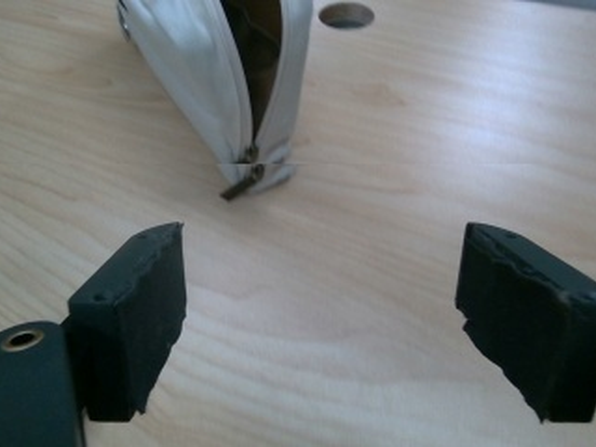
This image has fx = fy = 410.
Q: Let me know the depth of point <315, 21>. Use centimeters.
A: 35.3
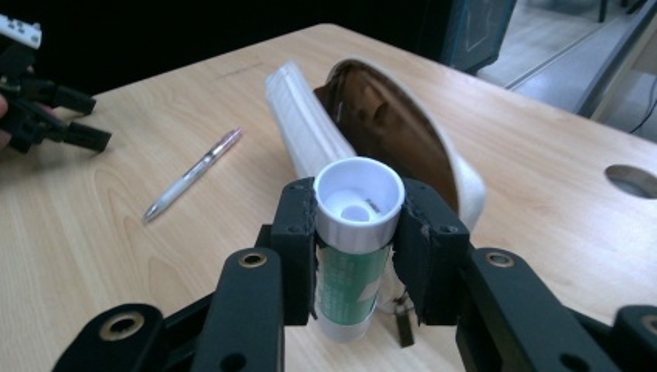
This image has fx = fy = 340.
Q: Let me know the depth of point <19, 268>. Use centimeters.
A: 26.5
